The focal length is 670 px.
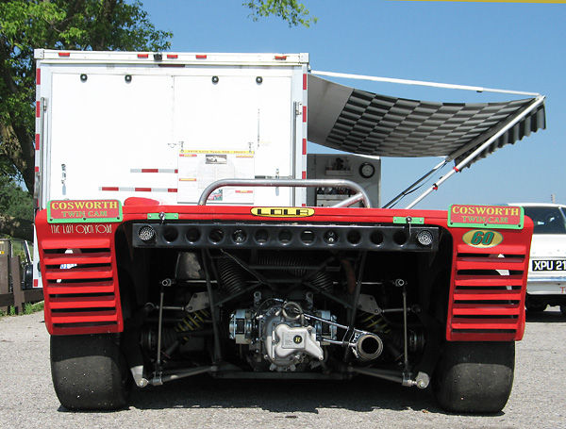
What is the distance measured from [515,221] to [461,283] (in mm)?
478

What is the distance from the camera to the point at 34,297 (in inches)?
493

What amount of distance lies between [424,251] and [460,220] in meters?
0.27

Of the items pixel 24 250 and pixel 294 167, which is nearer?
pixel 294 167

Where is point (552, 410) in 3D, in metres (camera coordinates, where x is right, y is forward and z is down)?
(1.80, 4.48, 1.31)

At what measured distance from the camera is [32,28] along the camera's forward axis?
16578mm

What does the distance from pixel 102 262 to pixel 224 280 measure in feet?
3.10

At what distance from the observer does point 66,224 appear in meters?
3.86

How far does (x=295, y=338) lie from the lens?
3.96m

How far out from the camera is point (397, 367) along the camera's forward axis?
462 cm

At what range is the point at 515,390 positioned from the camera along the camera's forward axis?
5.17 meters

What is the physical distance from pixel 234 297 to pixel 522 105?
22.4 feet

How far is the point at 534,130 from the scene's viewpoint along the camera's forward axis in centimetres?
998

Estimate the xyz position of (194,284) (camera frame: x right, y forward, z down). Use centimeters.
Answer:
(-67, 508, 53)

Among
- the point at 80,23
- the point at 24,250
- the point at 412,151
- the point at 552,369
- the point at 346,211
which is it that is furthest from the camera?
the point at 80,23

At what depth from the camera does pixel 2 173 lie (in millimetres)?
22391

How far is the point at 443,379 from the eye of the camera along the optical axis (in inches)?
167

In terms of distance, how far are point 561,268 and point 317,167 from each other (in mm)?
4083

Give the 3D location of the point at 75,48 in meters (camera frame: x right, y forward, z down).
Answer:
(-5.86, 19.00, -4.70)

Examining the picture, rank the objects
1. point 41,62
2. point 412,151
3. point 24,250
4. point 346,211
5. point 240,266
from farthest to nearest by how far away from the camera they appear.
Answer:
point 24,250 → point 412,151 → point 41,62 → point 240,266 → point 346,211

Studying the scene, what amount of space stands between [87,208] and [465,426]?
2.55m

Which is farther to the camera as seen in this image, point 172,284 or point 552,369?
point 552,369
